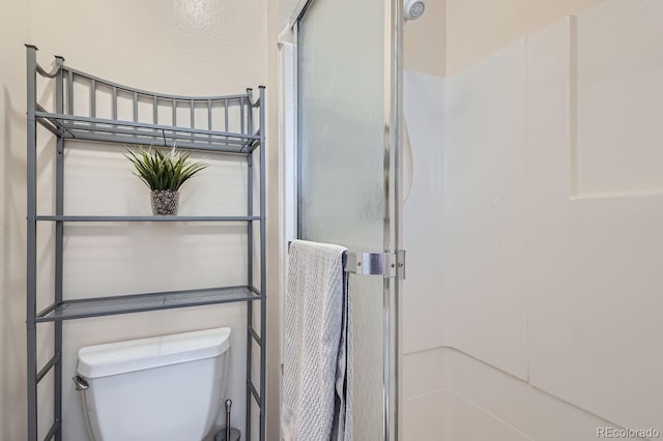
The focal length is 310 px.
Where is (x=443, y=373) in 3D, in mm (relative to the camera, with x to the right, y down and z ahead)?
(458, 622, 1260)

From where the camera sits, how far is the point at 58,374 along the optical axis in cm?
99

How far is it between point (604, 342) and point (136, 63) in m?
1.66

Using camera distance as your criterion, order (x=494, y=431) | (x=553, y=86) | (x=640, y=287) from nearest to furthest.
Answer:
(x=640, y=287)
(x=553, y=86)
(x=494, y=431)

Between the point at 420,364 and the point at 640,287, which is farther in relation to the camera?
the point at 420,364

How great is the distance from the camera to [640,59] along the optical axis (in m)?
0.73

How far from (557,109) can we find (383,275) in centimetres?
76

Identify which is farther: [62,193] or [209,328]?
[209,328]

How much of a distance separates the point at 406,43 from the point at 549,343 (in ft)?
3.84

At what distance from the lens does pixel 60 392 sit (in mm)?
992

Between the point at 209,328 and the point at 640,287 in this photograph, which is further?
the point at 209,328

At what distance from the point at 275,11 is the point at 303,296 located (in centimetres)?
109

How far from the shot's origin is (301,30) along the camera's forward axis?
3.41 ft

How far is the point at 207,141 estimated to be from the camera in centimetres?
117

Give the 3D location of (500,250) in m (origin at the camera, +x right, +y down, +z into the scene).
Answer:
(0.58, 0.10, 1.06)

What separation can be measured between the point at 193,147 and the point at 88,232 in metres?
0.45

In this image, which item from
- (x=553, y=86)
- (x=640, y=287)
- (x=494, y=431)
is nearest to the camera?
(x=640, y=287)

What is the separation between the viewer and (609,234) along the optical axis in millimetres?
771

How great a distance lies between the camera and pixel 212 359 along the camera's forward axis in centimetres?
105

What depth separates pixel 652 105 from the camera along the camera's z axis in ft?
2.33

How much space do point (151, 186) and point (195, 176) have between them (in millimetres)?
183

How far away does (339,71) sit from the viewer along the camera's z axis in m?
0.80

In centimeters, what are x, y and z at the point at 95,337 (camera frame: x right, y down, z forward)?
(-80, 40, 104)
